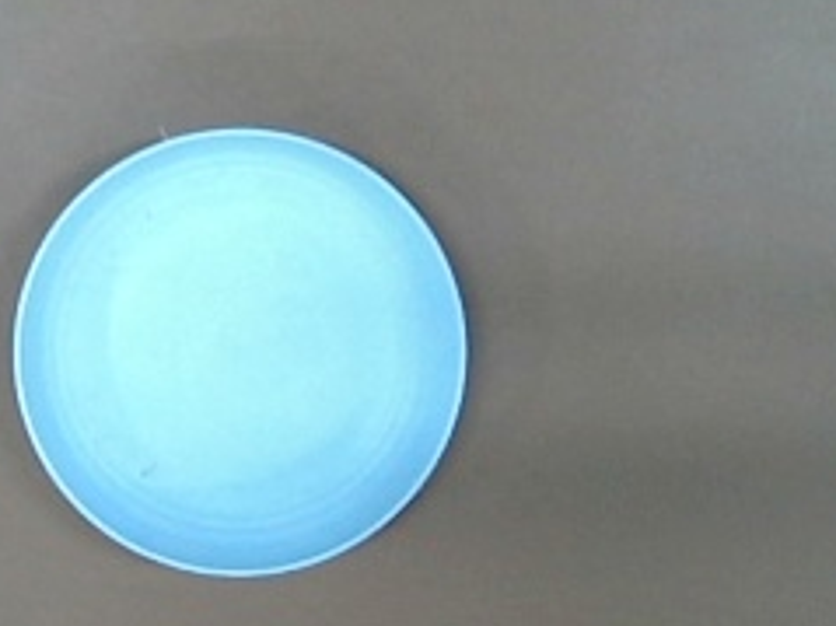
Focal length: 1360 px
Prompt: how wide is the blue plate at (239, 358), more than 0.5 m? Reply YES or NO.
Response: NO

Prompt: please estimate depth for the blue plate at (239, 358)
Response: ~61.7 cm

